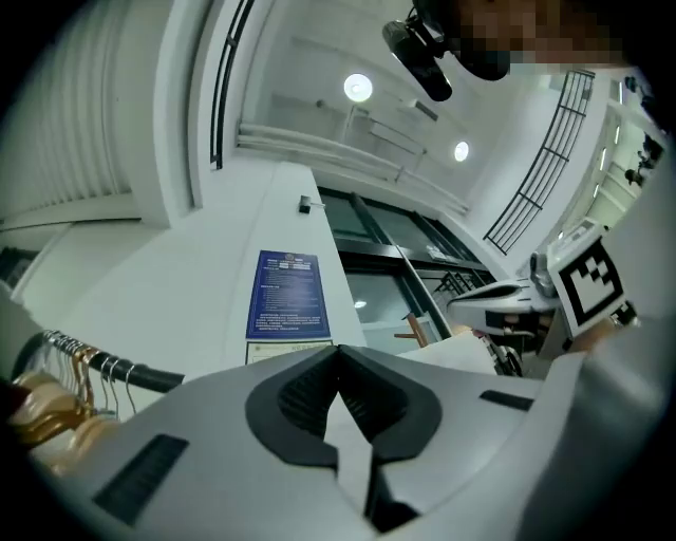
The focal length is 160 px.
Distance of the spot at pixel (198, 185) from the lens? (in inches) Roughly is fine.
Estimated at 32 in.
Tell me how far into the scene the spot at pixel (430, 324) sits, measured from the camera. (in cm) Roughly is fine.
Around 128 cm.
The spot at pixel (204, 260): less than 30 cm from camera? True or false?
false
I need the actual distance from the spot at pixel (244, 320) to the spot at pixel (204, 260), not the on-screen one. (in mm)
It's about 390 mm.
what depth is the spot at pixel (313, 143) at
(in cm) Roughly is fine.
255 cm or so.
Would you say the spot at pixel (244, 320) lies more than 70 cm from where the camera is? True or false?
false
